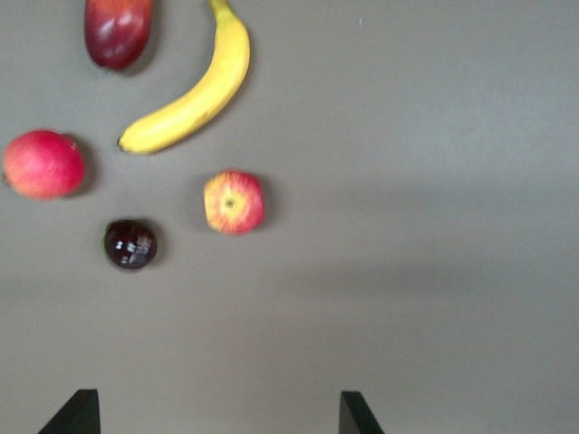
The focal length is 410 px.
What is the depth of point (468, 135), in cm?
45.9
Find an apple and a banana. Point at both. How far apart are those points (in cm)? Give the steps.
Apple: pixel (233, 202), depth ≈ 42.4 cm
Banana: pixel (196, 93), depth ≈ 42.6 cm
Offset across the image ≈ 12.1 cm
Depth offset = 42.6 - 42.4 = 0.2 cm
Total distance = √(offset across the image² + depth offset²) = √(12.1² + 0.2²) = 12.1 cm
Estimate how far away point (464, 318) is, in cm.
50.7
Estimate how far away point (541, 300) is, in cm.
49.7
